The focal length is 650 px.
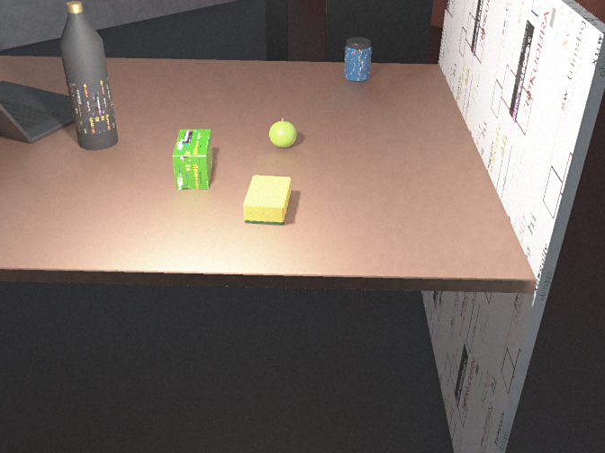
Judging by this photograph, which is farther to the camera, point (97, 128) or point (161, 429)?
point (161, 429)

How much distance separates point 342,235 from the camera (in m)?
1.174

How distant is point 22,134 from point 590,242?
2021 millimetres

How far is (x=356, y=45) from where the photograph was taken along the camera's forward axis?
177.8 cm

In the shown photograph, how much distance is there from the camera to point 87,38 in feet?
4.387

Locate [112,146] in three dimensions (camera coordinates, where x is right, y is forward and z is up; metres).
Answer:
(-0.431, 1.472, 0.183)

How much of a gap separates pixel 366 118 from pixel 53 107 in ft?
2.579

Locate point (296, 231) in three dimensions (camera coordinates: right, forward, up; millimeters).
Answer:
(-10, 1185, -9)

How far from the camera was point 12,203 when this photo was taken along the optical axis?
1.260 m

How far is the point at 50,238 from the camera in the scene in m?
1.159

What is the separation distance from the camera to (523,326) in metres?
1.131

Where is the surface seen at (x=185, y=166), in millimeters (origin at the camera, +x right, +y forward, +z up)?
(-232, 1284, 118)

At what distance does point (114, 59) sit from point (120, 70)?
0.103 meters

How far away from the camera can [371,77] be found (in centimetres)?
186.8

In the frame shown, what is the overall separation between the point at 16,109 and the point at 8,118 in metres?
0.234

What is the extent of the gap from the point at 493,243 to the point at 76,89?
2.985 ft

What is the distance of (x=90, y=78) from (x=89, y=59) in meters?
0.040

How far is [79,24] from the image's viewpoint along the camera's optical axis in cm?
132.9

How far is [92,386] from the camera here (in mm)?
1837
